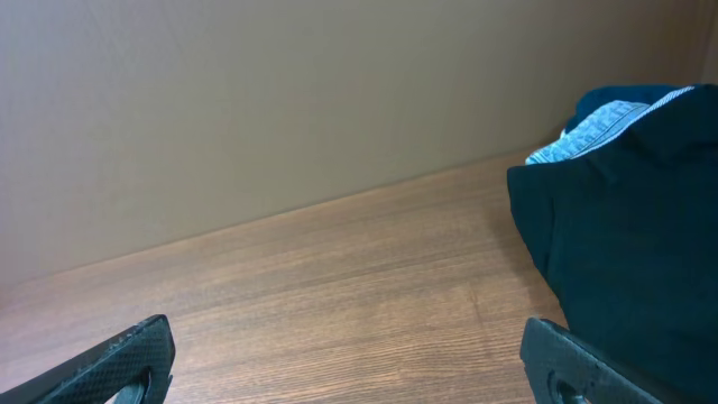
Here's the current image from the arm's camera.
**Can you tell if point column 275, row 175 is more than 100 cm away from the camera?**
No.

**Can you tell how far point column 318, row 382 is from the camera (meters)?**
0.313 m.

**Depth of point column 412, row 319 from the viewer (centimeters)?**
34.5 cm.

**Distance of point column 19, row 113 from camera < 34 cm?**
No.

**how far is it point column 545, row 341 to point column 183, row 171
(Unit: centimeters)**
61.8 cm.

